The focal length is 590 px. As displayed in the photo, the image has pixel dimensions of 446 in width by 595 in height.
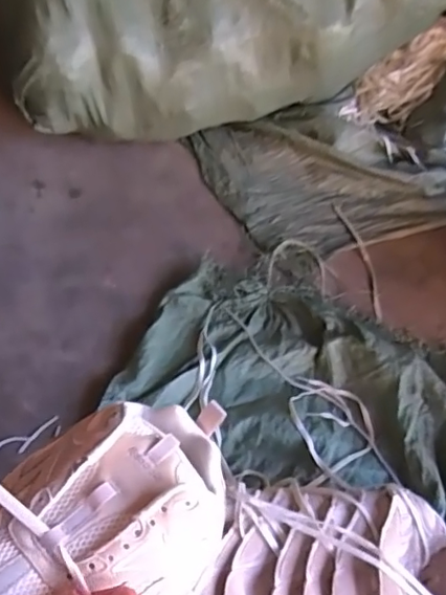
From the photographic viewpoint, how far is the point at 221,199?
3.925 ft

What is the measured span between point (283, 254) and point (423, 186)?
1.124 ft

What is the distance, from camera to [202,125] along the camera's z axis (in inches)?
48.25

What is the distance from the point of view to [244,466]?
0.87 meters

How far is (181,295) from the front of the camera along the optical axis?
101.9 centimetres

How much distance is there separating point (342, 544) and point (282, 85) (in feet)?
2.81

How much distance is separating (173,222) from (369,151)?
0.43 m

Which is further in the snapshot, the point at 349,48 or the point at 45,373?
the point at 349,48

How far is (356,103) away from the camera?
4.357 feet

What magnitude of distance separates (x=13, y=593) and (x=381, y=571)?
0.45m

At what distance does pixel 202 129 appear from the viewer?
123.9cm

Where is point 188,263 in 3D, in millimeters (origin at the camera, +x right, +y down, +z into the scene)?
(-64, -54, 1052)

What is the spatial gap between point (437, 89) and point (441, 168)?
0.16m

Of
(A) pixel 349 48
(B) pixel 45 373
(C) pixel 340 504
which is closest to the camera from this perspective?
(C) pixel 340 504

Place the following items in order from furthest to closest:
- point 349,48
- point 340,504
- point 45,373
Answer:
point 349,48 > point 45,373 > point 340,504

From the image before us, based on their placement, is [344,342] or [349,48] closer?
[344,342]

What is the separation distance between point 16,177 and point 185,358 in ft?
1.71

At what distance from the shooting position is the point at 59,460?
15.50 inches

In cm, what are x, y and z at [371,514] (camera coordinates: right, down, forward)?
(18.1, 27.1, 71.0)

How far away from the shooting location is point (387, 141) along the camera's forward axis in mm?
1272

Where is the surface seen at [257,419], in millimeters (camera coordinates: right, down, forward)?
(50, 191, 888)

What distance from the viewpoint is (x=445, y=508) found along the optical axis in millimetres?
821
